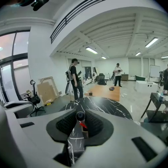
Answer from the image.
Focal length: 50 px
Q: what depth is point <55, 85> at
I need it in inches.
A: Roughly 103.4 inches.
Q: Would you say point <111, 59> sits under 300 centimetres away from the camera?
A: No.
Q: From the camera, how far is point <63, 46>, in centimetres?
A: Maybe 221.1 centimetres.
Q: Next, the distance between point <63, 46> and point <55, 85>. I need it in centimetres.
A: It comes to 226.6 centimetres.
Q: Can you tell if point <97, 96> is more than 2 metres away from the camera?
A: No.
